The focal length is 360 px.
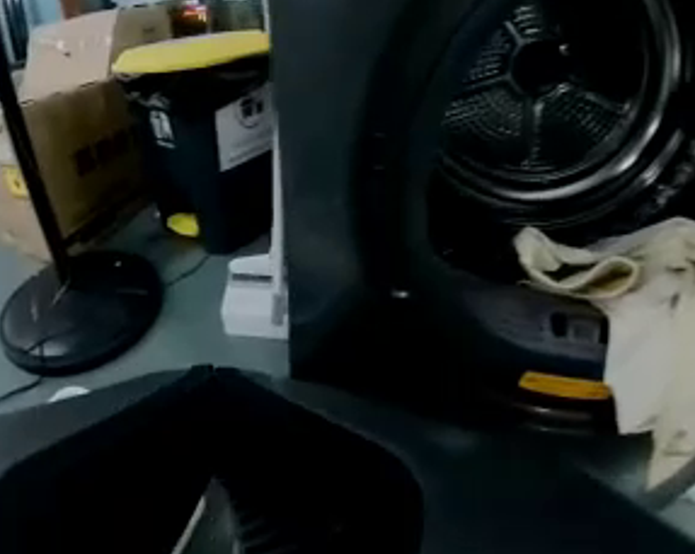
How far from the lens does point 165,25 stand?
980mm

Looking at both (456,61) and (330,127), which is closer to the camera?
(456,61)

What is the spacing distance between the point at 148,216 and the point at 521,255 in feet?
3.595

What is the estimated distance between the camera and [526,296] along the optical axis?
1.265 feet

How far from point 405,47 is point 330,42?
0.164ft

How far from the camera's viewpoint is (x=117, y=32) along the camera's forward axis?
2.565 ft

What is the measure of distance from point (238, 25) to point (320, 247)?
1397 millimetres

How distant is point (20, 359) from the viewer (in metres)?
0.571

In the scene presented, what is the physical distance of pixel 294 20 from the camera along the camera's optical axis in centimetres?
21.3

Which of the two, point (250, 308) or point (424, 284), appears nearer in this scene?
point (424, 284)

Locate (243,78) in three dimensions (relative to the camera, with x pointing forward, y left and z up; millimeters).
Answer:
(721, 213, 443)

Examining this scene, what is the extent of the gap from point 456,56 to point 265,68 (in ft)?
2.251

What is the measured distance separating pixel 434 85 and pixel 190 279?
80.1 cm

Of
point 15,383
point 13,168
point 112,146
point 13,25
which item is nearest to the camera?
point 15,383

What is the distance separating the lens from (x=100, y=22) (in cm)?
76.7

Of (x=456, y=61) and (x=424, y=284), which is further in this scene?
(x=424, y=284)

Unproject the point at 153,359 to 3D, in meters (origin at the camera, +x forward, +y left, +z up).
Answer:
(0.682, 0.377, -0.183)

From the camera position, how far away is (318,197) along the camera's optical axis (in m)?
0.305

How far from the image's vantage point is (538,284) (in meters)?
0.389

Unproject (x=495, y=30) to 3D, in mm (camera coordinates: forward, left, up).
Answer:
(205, -103, 145)

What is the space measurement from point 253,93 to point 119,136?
0.500 metres

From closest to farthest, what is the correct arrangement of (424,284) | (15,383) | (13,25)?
(424,284)
(15,383)
(13,25)

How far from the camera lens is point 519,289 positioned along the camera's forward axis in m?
0.389
